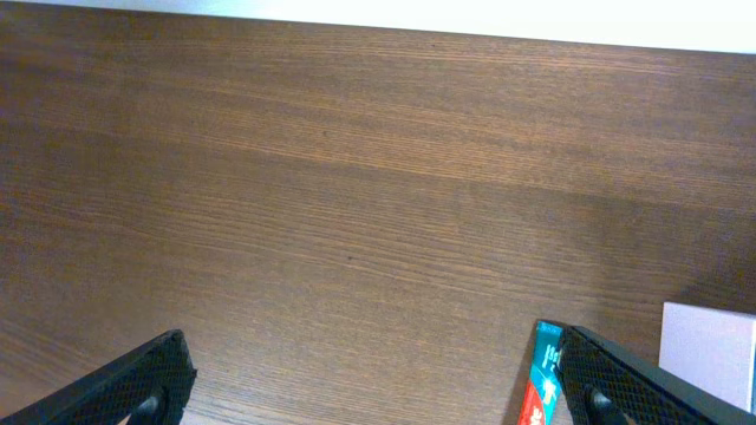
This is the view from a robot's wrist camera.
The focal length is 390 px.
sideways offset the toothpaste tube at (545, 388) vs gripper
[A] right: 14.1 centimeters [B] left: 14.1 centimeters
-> [A] right: 14.1 centimeters
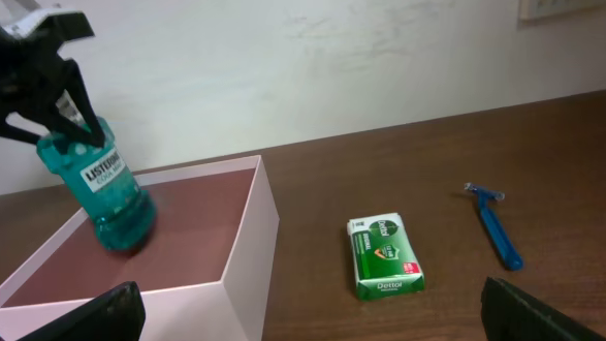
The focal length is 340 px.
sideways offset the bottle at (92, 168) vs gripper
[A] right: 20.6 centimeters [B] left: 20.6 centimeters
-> [B] left: 20.6 centimeters
